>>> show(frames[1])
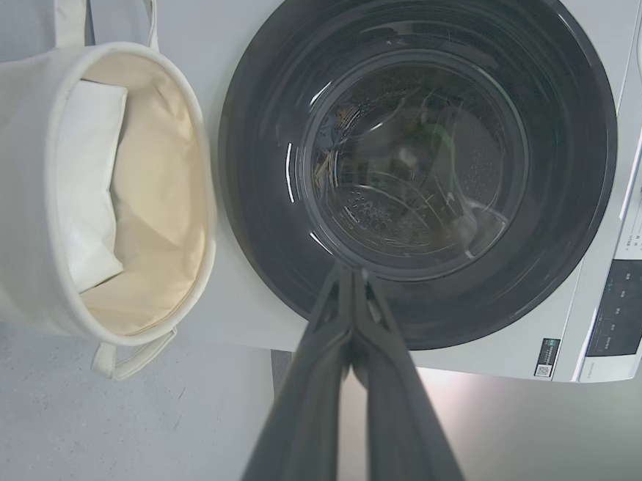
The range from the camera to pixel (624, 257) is 36 cm.
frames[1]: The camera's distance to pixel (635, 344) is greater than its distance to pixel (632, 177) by 5 cm.
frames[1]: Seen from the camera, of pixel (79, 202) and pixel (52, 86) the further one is pixel (79, 202).
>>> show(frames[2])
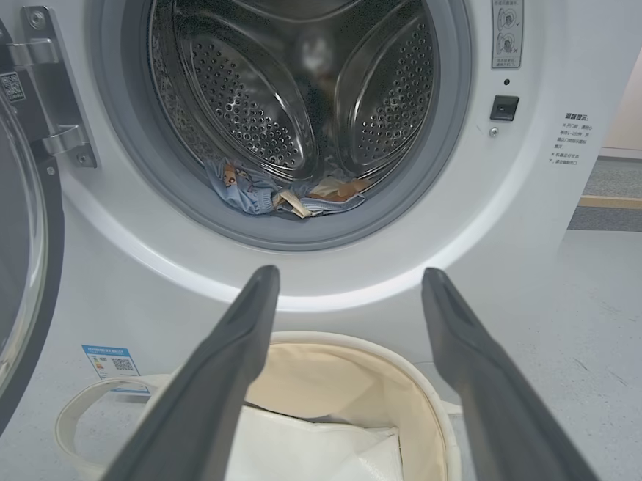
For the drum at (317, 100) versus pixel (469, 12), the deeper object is the drum at (317, 100).
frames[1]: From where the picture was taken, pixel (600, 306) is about 39 cm away.
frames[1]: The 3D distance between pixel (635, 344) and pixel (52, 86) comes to 63 cm.
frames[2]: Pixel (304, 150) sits 71 cm from the camera.
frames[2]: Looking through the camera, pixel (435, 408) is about 35 cm away.
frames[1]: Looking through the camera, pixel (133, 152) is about 43 cm away.
